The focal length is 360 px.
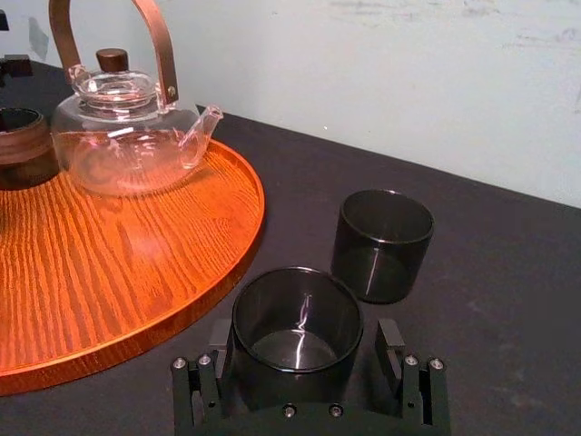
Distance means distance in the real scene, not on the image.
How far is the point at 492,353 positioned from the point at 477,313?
34 mm

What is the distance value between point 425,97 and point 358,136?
0.321ft

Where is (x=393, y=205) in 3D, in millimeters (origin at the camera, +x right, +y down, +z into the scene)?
(79, -14, 281)

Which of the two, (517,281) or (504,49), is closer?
(517,281)

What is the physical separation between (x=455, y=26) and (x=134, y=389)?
42.1 centimetres

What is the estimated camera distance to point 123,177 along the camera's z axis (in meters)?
0.328

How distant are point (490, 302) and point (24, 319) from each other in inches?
12.89

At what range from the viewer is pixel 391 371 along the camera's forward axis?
153 mm

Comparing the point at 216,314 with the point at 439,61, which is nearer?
the point at 216,314

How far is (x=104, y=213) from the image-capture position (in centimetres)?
33.0

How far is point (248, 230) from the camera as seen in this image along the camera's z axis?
31.9cm

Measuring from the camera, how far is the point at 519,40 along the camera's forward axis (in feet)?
1.116

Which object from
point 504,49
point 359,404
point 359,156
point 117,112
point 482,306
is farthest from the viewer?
point 359,156

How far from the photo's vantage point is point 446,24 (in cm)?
36.2

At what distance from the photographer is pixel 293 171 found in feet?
1.366

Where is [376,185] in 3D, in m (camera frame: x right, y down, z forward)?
(0.093, -0.042, 0.397)

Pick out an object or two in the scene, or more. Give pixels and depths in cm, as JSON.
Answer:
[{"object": "tray", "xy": [109, 263], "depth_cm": 27.9}]

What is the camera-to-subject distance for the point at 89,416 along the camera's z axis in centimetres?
19.0
